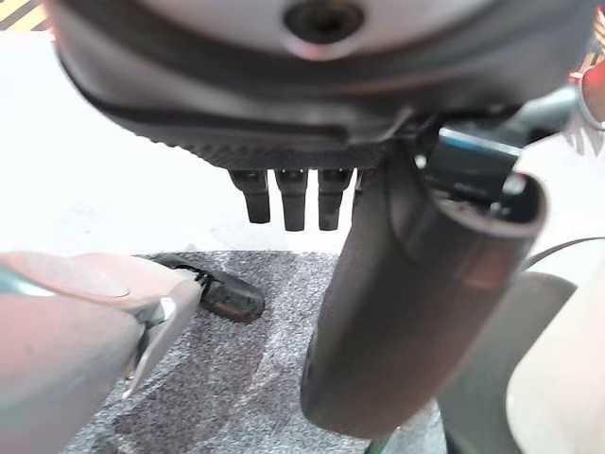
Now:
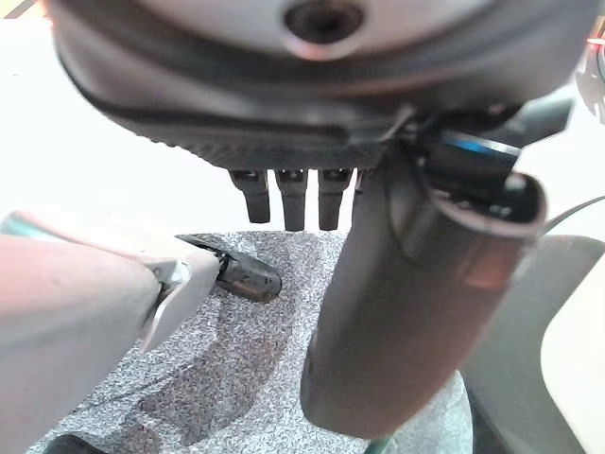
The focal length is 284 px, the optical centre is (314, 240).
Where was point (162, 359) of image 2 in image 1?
hidden
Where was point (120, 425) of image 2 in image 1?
[93, 448]
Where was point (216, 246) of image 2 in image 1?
[199, 266]
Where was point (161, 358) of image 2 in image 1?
hidden
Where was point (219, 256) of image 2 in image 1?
[201, 278]
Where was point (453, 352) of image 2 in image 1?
on the gripper
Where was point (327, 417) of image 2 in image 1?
on the gripper
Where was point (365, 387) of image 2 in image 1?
on the gripper
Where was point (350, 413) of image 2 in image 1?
on the gripper
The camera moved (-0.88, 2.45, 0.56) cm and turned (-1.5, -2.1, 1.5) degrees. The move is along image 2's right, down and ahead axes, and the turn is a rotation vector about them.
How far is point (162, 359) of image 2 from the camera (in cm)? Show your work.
Match in image 1: hidden, so can't triangulate
Depth ≈ 45.4 cm
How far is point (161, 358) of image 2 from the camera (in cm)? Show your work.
Match in image 1: hidden, so can't triangulate
Depth ≈ 45.3 cm
